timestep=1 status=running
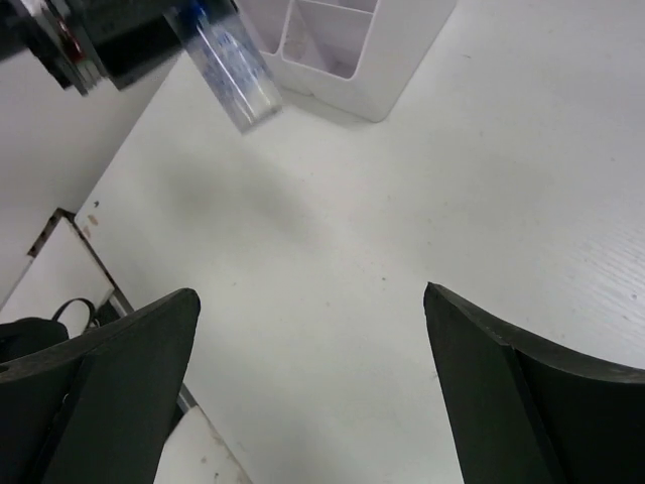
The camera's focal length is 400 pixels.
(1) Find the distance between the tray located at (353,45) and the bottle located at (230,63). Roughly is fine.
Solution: Around 8 inches
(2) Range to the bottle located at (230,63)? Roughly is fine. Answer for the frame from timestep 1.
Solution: Around 8 inches
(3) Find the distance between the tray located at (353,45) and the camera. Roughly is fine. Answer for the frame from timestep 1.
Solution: Around 15 inches
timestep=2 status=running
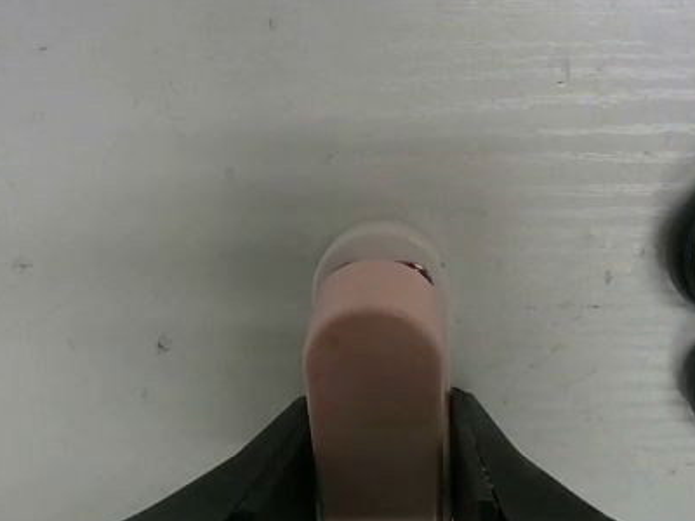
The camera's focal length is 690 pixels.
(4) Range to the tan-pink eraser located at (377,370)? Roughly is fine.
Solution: Around 4 inches
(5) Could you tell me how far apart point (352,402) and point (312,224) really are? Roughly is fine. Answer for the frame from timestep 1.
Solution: Around 7 inches
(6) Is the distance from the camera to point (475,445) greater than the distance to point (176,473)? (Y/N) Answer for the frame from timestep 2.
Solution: N
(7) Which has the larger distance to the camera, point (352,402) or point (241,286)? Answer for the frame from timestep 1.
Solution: Point (241,286)
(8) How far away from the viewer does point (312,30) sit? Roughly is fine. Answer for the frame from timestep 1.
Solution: Around 15 inches
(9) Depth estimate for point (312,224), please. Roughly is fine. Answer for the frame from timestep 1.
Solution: Around 15 inches
